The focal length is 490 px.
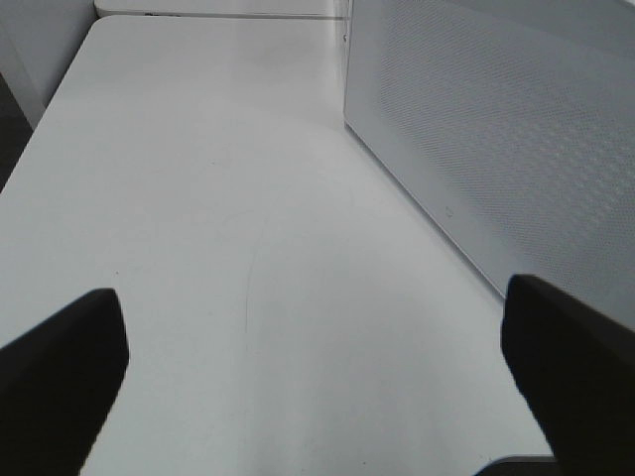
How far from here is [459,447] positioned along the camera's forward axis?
319 mm

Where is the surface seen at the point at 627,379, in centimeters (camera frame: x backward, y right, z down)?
(-8.2, 5.2, 2.7)

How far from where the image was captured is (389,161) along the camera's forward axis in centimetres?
47.9

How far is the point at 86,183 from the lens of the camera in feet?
1.56

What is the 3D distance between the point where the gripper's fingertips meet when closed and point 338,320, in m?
0.26

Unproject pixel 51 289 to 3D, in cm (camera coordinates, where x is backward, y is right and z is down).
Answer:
(-39.5, -21.2, 5.8)

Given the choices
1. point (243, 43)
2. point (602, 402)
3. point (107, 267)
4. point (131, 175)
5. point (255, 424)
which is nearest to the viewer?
point (602, 402)

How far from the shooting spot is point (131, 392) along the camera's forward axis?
1.114ft

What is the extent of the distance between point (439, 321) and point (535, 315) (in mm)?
280

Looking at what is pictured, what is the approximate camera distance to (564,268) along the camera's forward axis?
1.048ft

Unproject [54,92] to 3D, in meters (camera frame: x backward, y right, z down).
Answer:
(-0.607, -0.321, -0.152)

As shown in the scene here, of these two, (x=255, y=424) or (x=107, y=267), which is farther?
(x=107, y=267)

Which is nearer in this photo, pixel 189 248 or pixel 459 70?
pixel 459 70

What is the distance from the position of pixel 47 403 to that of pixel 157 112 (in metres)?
0.51

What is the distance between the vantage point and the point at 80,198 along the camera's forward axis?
1.518 feet

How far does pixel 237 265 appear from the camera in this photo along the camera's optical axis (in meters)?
0.41

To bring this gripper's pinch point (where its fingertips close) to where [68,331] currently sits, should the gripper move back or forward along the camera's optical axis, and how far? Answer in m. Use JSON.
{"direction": "back", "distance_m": 0.026}

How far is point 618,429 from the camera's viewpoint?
84 millimetres

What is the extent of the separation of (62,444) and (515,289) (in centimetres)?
10.1

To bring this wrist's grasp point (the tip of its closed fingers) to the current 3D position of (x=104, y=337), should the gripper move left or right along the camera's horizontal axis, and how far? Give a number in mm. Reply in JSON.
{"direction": "left", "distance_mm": 46}

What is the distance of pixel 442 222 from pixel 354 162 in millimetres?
115

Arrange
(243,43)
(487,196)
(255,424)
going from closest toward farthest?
(255,424), (487,196), (243,43)

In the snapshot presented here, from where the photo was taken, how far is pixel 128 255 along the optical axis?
0.42 m

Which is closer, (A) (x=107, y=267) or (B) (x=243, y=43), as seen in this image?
(A) (x=107, y=267)

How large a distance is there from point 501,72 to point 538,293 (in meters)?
0.24

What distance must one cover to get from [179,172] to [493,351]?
328 mm

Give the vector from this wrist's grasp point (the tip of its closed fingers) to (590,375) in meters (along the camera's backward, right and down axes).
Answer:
(0.029, 0.051, -0.002)
